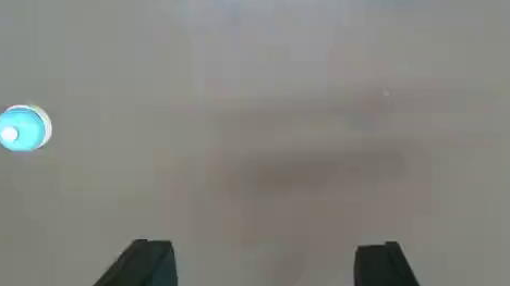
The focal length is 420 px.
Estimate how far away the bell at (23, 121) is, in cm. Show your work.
Actual size ≈ 6.2 cm
Endpoints: (23, 104), (23, 151)
Apparent size = 151 - 104 = 47 px
Distance = focal length * actual size / apparent size = 420 * 6.2 / 47 = 55.4 cm
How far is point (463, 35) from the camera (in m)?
0.56
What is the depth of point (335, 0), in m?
0.54
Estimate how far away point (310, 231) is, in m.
0.61
